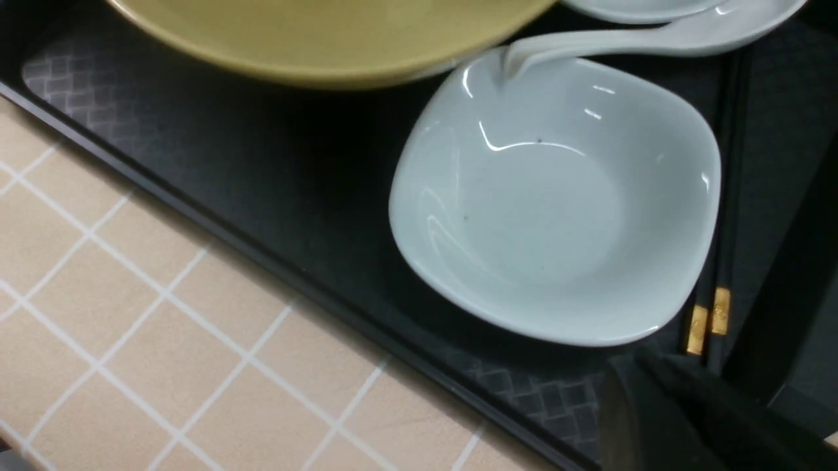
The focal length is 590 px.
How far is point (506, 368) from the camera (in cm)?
23.8
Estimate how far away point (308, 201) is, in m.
0.269
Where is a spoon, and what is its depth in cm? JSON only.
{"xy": [723, 28], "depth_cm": 28.3}
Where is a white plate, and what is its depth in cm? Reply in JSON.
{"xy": [554, 193], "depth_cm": 26.3}
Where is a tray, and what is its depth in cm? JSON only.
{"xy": [266, 157], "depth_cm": 27.8}
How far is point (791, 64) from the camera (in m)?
0.296
